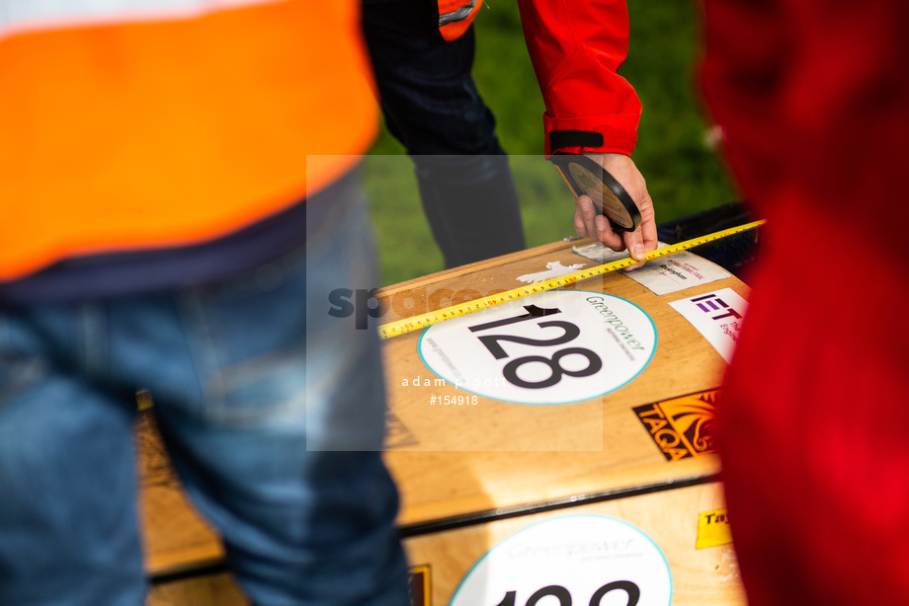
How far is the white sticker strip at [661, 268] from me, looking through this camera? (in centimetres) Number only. 123.2
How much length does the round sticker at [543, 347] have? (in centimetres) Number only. 24.7
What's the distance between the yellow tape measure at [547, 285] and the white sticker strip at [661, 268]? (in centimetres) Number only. 14.3
